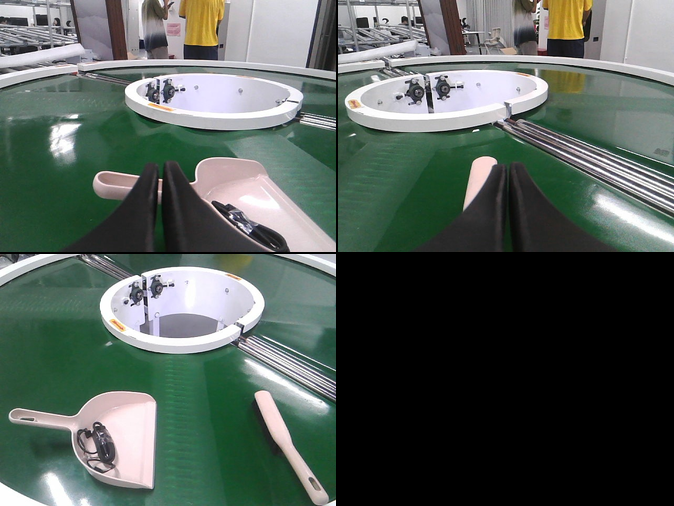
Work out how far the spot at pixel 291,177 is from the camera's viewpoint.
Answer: The camera is 450 millimetres from the spot at pixel 291,177.
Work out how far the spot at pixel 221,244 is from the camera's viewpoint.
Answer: The camera is 60 millimetres from the spot at pixel 221,244.
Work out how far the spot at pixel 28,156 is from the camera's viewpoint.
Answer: The camera is 503 millimetres from the spot at pixel 28,156.
